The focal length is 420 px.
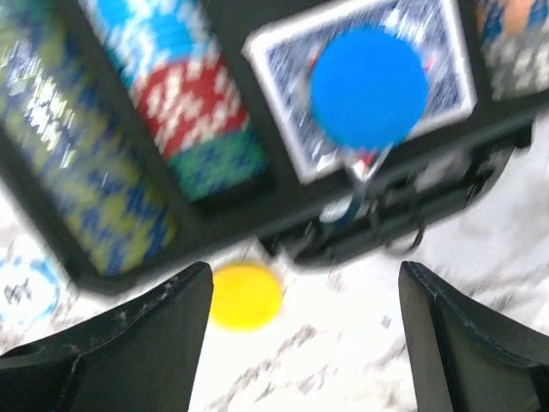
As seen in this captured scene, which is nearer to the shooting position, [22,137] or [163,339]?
[163,339]

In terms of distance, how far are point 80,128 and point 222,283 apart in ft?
0.428

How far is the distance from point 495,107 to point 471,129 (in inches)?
0.63

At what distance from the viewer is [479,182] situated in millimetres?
237

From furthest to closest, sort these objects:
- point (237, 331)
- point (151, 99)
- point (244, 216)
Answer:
1. point (237, 331)
2. point (244, 216)
3. point (151, 99)

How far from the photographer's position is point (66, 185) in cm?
18.2

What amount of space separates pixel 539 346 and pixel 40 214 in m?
0.202

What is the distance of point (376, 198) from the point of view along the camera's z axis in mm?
234

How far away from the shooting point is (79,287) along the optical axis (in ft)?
0.702

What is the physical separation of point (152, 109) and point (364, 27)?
9.4 cm

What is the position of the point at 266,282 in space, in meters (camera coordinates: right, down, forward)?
(-0.004, 0.050, 0.274)

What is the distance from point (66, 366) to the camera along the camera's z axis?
0.067 m

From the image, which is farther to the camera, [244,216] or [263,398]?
[263,398]

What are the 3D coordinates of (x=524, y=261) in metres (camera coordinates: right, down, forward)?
(0.185, 0.041, 0.290)

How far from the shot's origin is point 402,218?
0.804 ft

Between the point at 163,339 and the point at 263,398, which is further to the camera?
the point at 263,398

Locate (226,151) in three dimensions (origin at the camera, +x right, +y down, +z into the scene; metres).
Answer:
(-0.020, -0.023, 0.182)

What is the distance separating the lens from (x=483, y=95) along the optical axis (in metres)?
0.196

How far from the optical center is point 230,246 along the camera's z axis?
21.2cm

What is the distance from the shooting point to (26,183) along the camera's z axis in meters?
0.193

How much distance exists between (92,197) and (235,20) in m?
0.093

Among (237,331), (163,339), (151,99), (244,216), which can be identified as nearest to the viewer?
(163,339)

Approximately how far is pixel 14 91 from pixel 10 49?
15 millimetres
